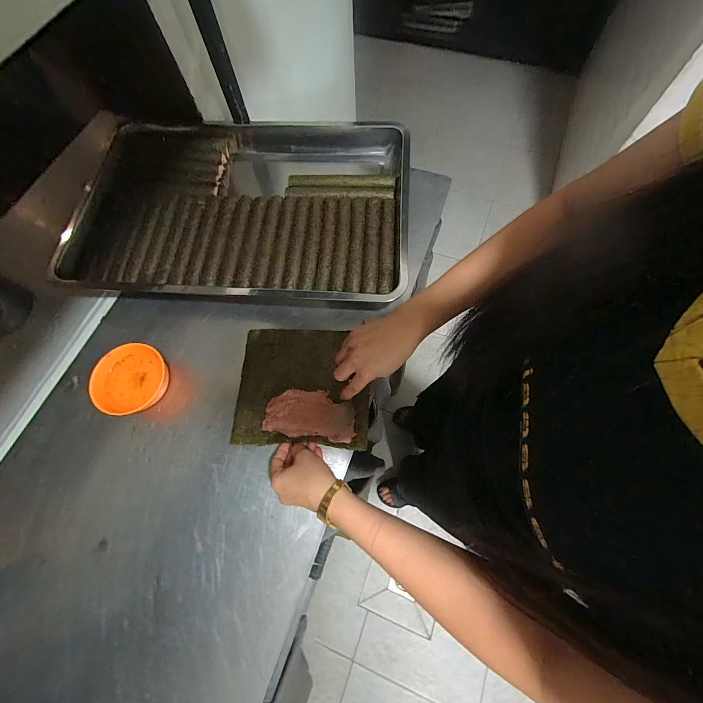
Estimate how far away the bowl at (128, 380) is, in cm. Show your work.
Opposite edges: (88, 380), (169, 379)
True size ≈ 12.3 cm
Apparent size = √((169 − 88)² + (380 − 379)²) = 81 px
Focal length ≈ 320 px
Depth = focal length × true size / apparent size = 320 × 12.3 / 81 = 48.6 cm
